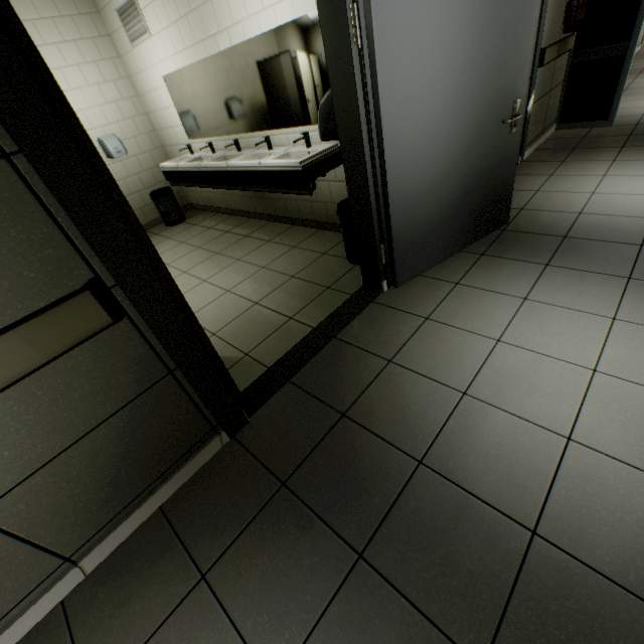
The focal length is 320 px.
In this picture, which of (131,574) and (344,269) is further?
(344,269)

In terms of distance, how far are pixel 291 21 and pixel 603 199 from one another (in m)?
3.36

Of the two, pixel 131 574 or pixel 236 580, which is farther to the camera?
pixel 131 574

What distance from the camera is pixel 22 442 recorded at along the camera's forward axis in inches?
47.8

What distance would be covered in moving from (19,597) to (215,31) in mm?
4711

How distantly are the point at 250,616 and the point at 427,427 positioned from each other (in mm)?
1146

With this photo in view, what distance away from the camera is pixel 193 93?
424cm

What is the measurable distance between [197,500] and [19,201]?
153cm

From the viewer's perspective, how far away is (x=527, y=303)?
7.54ft

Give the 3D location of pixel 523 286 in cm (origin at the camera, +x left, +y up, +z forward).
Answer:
(-153, 27, 245)

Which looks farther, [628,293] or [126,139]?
[126,139]

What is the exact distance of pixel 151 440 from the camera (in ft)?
5.26

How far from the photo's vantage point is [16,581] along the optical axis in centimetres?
134

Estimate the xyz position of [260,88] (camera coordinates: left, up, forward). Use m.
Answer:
(0.66, 2.51, 3.46)

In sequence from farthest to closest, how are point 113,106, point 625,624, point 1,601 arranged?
point 113,106 → point 1,601 → point 625,624

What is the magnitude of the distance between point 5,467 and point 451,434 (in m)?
1.92

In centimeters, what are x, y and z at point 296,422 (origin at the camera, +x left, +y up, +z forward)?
(16, -61, 195)

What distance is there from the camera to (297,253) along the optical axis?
3750 millimetres

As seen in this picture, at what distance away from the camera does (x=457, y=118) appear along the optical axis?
7.43ft

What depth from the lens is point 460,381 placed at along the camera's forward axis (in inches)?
75.5

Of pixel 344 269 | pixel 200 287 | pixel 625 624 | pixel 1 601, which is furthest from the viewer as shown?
pixel 200 287

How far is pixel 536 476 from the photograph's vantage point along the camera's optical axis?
145cm

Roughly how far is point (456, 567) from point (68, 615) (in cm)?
170
